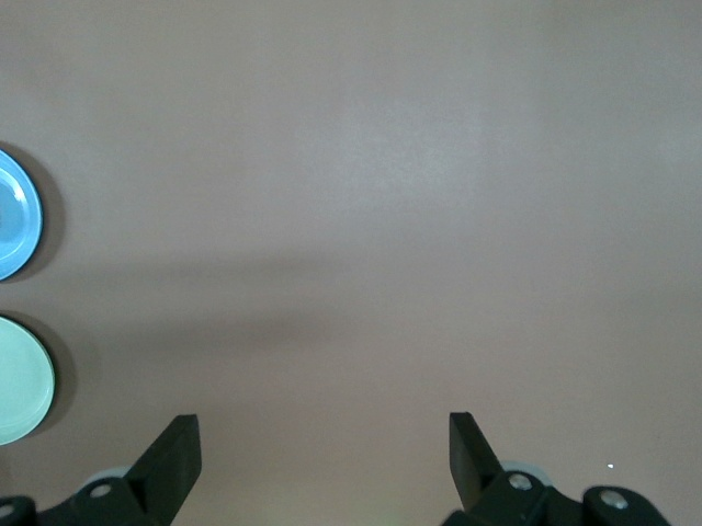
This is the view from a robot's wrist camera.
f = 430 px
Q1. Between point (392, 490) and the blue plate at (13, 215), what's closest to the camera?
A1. The blue plate at (13, 215).

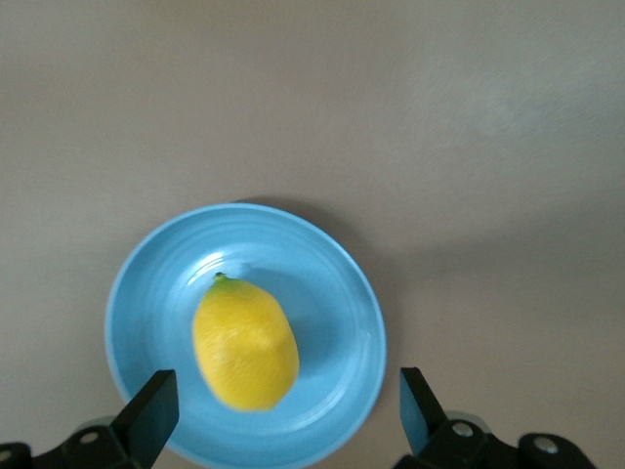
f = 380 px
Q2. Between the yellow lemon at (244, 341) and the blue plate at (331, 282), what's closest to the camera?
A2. The yellow lemon.

